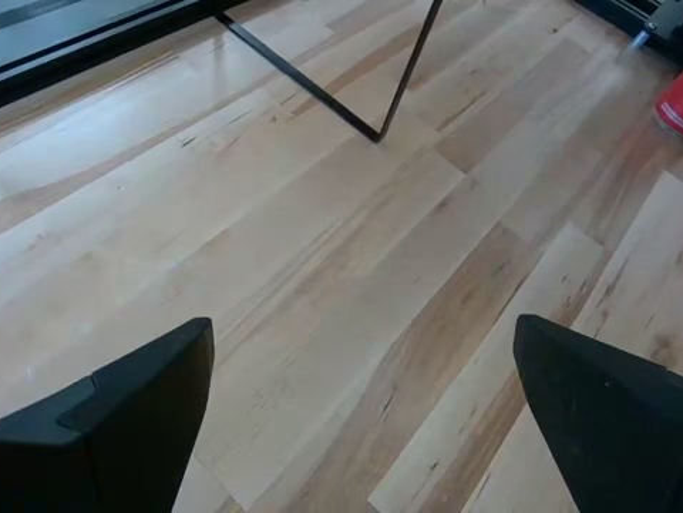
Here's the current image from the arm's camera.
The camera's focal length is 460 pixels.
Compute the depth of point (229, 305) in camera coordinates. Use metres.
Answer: About 0.288 metres
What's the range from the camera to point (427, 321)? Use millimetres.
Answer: About 315 millimetres
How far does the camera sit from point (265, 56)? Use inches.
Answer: About 16.3 inches
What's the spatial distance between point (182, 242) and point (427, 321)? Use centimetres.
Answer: About 17.3 centimetres
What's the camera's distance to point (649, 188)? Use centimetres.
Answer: About 44.0 centimetres
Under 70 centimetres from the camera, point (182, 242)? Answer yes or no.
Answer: Yes
